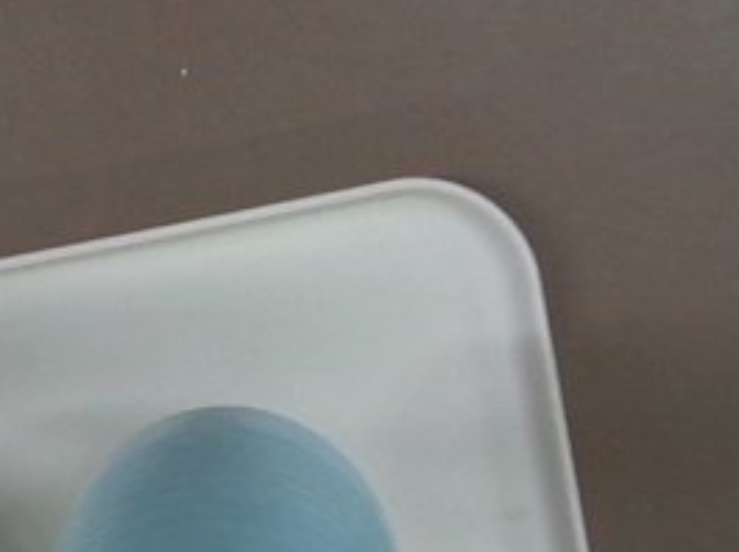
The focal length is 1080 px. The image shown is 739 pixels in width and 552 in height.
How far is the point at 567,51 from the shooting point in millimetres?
304

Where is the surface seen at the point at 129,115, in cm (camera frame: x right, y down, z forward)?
(-6.9, -4.6, 30.3)

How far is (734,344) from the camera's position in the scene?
31.7 centimetres

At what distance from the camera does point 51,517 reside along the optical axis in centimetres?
31.8

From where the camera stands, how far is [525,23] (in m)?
0.303

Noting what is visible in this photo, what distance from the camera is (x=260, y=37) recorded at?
301mm

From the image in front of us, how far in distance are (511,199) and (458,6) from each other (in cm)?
5.6

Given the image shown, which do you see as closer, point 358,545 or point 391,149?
point 358,545

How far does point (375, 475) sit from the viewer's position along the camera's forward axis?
31.8 cm

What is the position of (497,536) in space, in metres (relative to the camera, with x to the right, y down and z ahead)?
(0.037, 0.076, 0.321)

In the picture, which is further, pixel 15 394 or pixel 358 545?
pixel 15 394

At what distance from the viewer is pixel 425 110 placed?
1.001 feet

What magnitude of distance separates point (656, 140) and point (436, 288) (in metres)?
0.074

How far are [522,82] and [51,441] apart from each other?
0.171 meters

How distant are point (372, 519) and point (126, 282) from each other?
12.7 centimetres

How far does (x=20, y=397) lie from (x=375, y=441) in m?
0.105

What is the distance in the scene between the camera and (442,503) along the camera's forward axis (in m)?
0.319

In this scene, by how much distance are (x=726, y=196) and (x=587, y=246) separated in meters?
0.041

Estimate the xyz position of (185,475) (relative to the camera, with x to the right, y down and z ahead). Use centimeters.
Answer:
(-3.0, 3.3, 17.7)

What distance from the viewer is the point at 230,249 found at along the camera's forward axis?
12.11 inches

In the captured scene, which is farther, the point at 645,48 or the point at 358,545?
the point at 645,48
